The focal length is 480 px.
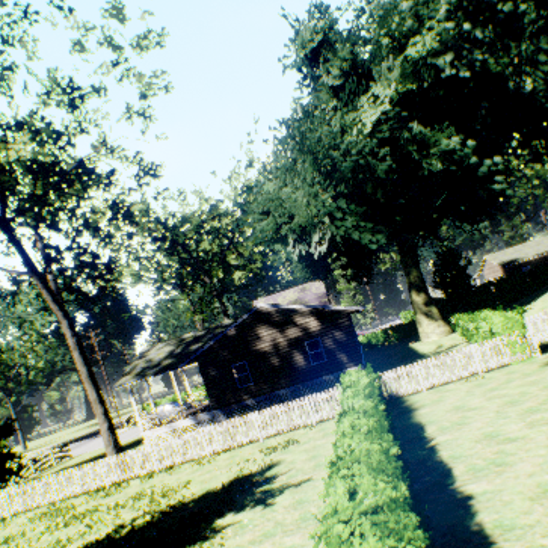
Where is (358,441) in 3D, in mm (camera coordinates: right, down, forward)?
(1648, 3256, 8922)

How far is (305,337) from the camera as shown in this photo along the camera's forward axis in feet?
100

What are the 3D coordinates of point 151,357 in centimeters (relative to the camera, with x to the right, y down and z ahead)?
(-859, 613, 3497)

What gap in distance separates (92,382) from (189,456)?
6.35m

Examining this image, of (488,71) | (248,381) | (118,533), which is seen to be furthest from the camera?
(248,381)

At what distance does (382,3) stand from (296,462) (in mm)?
27508

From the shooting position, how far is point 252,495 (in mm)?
13567

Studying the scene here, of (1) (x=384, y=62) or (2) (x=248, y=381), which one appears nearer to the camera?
(1) (x=384, y=62)

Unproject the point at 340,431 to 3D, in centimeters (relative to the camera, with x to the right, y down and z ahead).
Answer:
(144, 338, 991)

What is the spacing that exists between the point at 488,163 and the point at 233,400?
2105cm

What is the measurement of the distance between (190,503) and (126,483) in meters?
8.34

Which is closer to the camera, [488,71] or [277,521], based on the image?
[277,521]

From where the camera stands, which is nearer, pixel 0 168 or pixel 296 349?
pixel 0 168

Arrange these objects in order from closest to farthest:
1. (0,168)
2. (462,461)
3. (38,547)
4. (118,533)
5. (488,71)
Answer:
(462,461), (118,533), (38,547), (0,168), (488,71)

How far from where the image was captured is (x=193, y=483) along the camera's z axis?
17469mm

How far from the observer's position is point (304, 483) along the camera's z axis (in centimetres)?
1308

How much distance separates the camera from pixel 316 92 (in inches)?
1478

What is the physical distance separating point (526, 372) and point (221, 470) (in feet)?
40.6

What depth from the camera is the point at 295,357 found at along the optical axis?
3050cm

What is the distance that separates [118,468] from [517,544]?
19402mm

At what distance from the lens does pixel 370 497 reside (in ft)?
20.1

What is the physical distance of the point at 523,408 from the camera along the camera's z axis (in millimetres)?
13223

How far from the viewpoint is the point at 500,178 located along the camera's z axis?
89.8 ft
